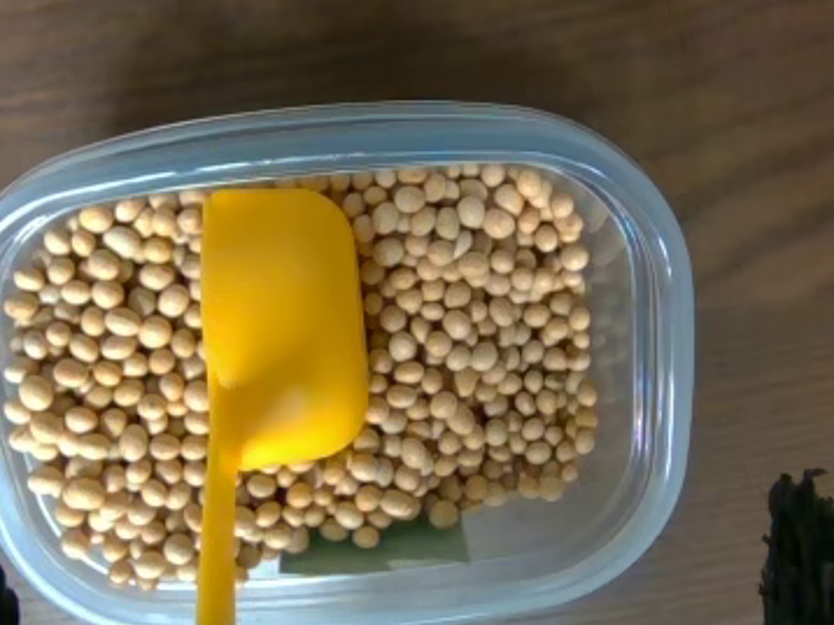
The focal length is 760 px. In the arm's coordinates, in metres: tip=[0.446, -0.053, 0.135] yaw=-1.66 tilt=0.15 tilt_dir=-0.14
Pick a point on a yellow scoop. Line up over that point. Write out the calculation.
Yellow scoop: pixel (283, 304)
Spot straight below the gripper: (359, 383)
Gap right in the picture: about -0.016 m
Gap up in the picture: about 0.018 m
Picture right, in the arm's axes = (cos(yaw), sin(yaw)) = (cos(-1.66), sin(-1.66)) = (-0.089, -0.996)
Picture up, in the arm's axes = (-sin(yaw), cos(yaw)) = (0.996, -0.089)
Move = gap right * picture right + gap up * picture up = -0.016 * (-0.089, -0.996) + 0.018 * (0.996, -0.089) = (0.019, 0.014) m
New position = tip + move = (0.446, -0.053) + (0.019, 0.014) = (0.465, -0.039) m
Length of the move = sqrt(0.019^2 + 0.014^2) = 0.024 m
Lined up to begin with (within 0.02 m)? 0.024 >= 0.02, so no
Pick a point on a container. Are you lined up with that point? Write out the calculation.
Container: pixel (546, 549)
Spot straight below the gripper: (359, 383)
Gap right in the picture: about 0.045 m
Gap up in the picture: about -0.046 m
Picture right, in the arm's axes = (cos(yaw), sin(yaw)) = (cos(-1.66), sin(-1.66)) = (-0.089, -0.996)
Picture up, in the arm's axes = (-sin(yaw), cos(yaw)) = (0.996, -0.089)
Move = gap right * picture right + gap up * picture up = 0.045 * (-0.089, -0.996) + (-0.046) * (0.996, -0.089) = (-0.050, -0.041) m
New position = tip + move = (0.446, -0.053) + (-0.050, -0.041) = (0.396, -0.094) m
Length of the move = sqrt((-0.050)^2 + (-0.041)^2) = 0.065 m
Lined up (within 0.02 m)? 0.065 >= 0.02, so no
